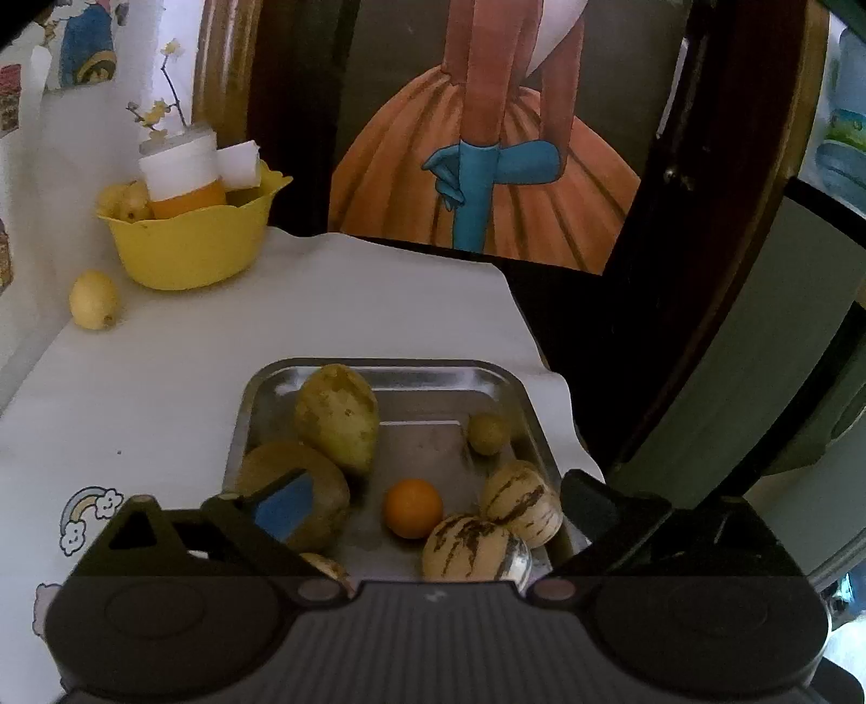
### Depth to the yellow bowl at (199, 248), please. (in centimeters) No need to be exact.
30

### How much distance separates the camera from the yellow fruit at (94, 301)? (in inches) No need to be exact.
10

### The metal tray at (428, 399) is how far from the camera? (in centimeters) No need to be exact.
30

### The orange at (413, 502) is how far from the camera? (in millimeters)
204

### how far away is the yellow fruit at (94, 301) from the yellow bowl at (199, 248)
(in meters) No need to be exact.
0.11

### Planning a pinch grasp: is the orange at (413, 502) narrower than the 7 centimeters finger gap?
yes

